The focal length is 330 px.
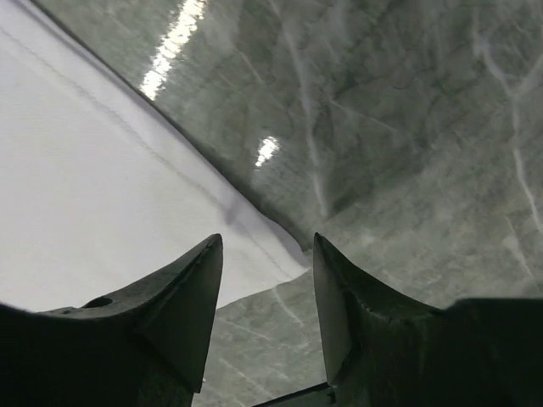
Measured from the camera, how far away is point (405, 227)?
0.156 metres

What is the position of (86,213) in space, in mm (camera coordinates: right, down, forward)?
(-99, 6, 172)

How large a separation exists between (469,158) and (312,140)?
0.201 ft

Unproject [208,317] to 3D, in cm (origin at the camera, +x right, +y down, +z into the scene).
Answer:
(-2.6, 4.2, 12.2)

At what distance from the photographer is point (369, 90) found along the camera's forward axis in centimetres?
11.5

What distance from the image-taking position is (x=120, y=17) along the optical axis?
0.107 metres

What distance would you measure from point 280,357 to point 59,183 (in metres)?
0.198

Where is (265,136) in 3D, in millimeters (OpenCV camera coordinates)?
(-5, -25, 131)

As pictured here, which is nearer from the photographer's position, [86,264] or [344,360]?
[344,360]

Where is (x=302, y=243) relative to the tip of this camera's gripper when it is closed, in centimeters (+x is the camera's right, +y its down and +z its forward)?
(1.8, 0.3, 2.1)

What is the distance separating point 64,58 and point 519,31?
0.150 meters

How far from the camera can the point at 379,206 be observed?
0.488 feet

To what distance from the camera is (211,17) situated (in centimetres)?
10.4

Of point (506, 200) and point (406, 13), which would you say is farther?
point (506, 200)

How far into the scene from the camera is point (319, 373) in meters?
0.275

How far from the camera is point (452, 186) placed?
0.453 ft

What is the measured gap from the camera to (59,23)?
0.362ft

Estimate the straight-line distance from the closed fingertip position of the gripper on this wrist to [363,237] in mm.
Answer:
49

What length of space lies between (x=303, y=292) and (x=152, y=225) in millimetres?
95

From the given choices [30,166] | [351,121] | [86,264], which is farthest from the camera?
[86,264]

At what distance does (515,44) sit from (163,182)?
0.462 feet

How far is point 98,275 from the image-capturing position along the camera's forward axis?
8.27 inches

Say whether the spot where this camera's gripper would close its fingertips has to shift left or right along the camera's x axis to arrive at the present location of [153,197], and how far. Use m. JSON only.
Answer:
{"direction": "left", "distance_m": 0.054}

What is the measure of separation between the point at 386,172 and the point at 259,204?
0.058 meters

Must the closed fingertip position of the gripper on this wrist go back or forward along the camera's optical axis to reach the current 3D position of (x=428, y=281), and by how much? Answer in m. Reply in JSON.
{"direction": "forward", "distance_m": 0.032}

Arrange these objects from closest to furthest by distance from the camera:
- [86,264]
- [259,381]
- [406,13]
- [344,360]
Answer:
1. [344,360]
2. [406,13]
3. [86,264]
4. [259,381]

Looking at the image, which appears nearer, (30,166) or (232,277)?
(30,166)
